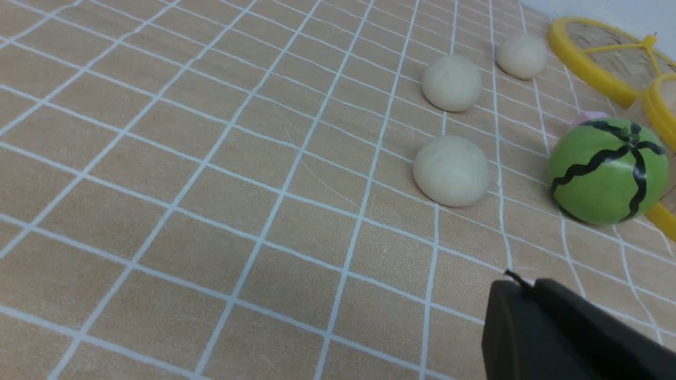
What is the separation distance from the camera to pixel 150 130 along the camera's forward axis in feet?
0.92

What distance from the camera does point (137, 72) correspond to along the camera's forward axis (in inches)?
12.31

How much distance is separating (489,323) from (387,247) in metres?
0.16

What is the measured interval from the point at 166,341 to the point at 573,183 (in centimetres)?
27.2

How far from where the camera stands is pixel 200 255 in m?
0.23

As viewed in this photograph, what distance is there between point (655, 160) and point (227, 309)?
0.914 feet

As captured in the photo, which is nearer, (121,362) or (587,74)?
(121,362)

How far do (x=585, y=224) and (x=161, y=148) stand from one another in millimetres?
298

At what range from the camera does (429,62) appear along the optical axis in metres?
0.46

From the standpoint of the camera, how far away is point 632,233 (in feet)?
1.20

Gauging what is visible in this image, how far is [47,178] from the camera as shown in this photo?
23.6 cm

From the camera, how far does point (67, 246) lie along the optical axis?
215 millimetres

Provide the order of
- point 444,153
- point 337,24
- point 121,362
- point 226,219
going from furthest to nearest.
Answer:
point 337,24
point 444,153
point 226,219
point 121,362

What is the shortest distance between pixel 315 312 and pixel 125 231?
0.324 feet

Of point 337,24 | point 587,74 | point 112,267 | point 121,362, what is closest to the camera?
point 121,362

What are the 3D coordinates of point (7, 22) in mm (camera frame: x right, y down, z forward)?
(-214, -112, 306)

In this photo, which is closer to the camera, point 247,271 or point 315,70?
point 247,271

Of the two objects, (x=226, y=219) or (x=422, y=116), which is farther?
(x=422, y=116)

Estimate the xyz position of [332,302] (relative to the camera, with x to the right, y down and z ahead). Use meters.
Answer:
(-0.004, 0.053, 0.238)

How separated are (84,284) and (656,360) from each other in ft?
0.67

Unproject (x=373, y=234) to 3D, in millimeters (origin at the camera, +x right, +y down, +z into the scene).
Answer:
(19, 23, 278)

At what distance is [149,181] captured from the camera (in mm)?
255

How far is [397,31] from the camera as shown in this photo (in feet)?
1.60
